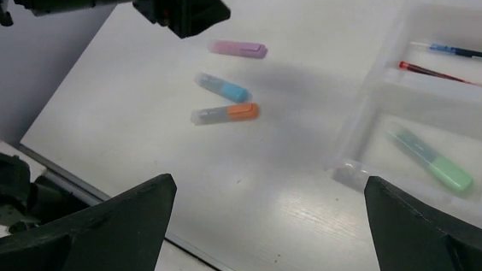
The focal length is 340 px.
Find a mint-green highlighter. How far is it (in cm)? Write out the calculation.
Pixel: (432, 162)
Endpoints: (395, 134), (468, 188)
Apparent span = √((468 - 395)² + (188 - 134)²) = 91 px
Real span ≈ 10.4 cm
Distance from the camera = focal length × real span / apparent span = 340 × 10.4 / 91 = 38.9 cm
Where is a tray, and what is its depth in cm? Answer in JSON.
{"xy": [462, 100], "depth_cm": 34.3}
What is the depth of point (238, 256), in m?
0.436
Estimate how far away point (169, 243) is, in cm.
47.9
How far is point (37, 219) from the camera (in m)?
0.526
